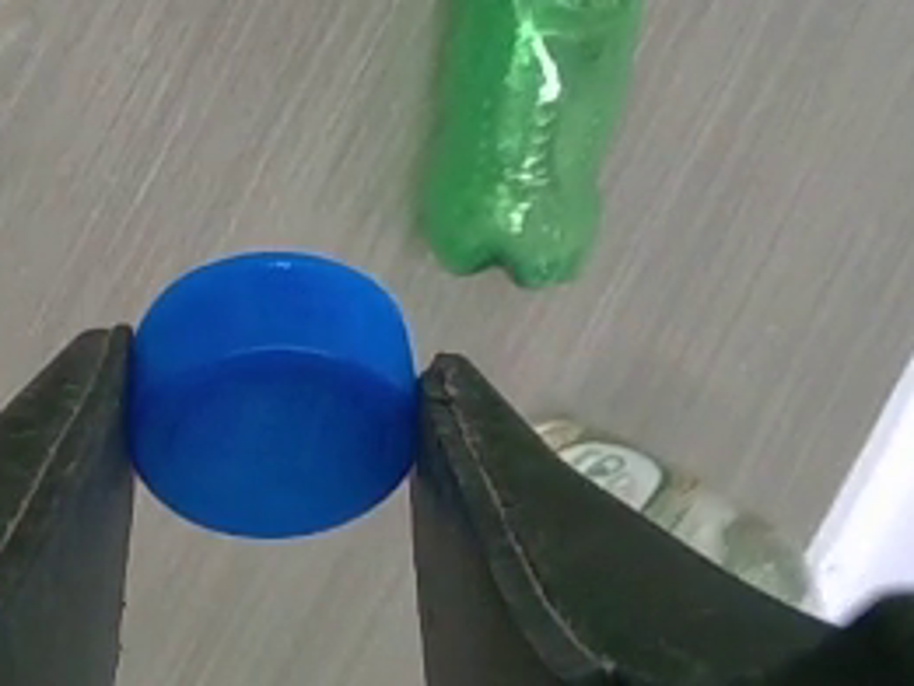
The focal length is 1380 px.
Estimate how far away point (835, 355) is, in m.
0.647
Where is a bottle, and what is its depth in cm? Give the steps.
Location: (544, 15)
Edges: (448, 30), (627, 66)
Span in the image = √((627 - 448)² + (66 - 30)²) = 183 px
Actual span ≈ 6.2 cm
Distance = focal length · actual span / span in the image = 1380 · 6.2 / 183 = 46.8 cm
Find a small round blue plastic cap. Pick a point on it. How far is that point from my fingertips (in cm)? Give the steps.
Where the fingertips would meet: pixel (270, 374), depth ≈ 14.9 cm
Small round blue plastic cap: pixel (271, 411), depth ≈ 13.2 cm
Ahead = object depth - fingertip depth = 13.2 - 14.9 = -1.7 cm
Right of the fingertips ≈ 0.0 cm
Down from the fingertips ≈ 0.2 cm
Straight-line distance = √(ahead² + right² + down²) = √((-1.7)² + 0.0² + 0.2²) = 1.7 cm
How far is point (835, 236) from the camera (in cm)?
62.5
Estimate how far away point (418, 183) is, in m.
0.500
